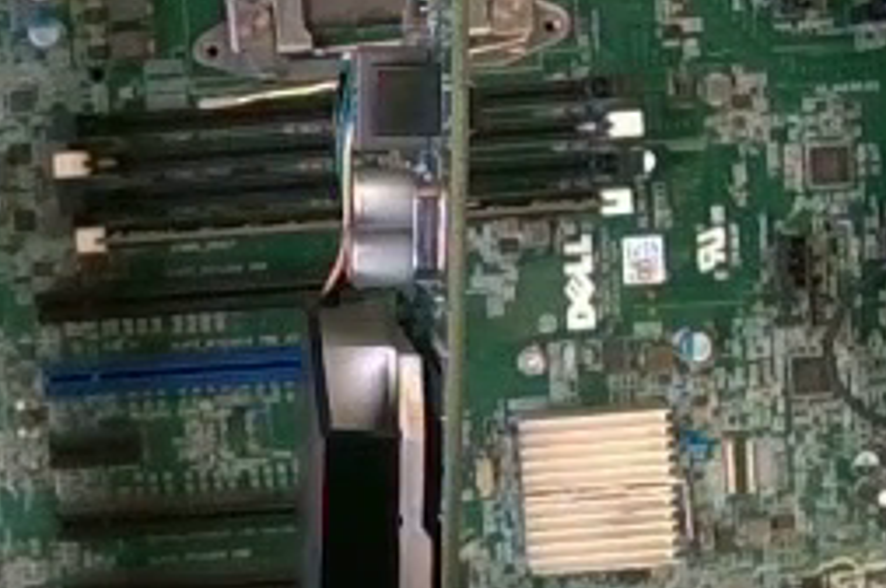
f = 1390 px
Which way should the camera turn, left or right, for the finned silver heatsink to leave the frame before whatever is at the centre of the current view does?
left
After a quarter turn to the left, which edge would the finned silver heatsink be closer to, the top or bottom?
top
